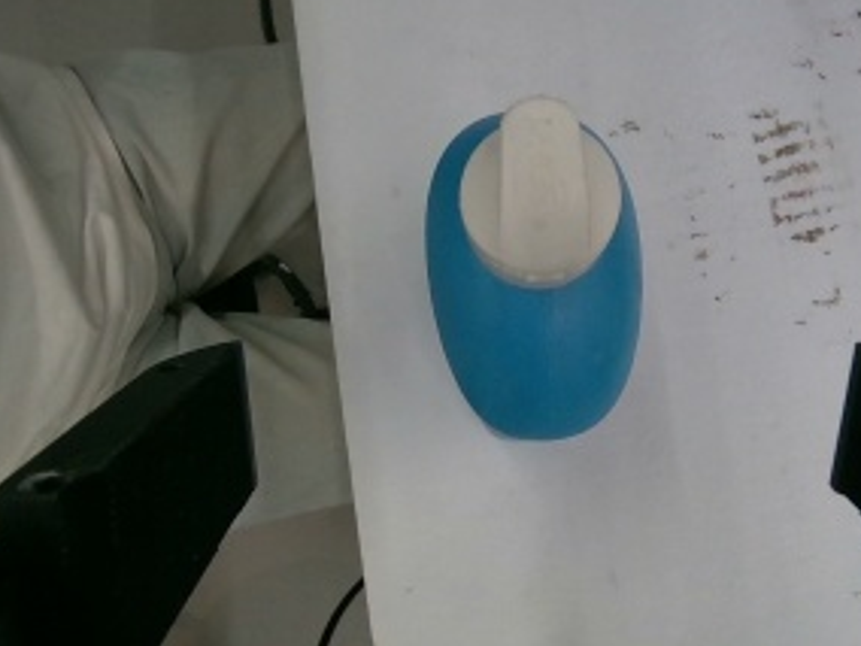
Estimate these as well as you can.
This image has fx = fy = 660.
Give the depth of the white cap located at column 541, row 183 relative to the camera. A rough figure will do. 13 cm.
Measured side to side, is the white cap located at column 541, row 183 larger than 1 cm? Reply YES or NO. YES.
